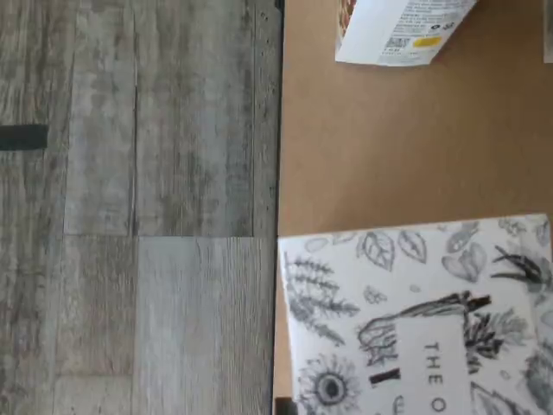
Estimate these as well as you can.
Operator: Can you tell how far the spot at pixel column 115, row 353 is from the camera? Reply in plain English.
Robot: From the look of it, the spot at pixel column 115, row 353 is 36.6 centimeters from the camera.
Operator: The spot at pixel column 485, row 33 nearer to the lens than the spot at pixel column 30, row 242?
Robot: yes
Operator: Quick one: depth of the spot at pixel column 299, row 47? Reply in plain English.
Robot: The camera's distance to the spot at pixel column 299, row 47 comes out to 32.1 centimeters.
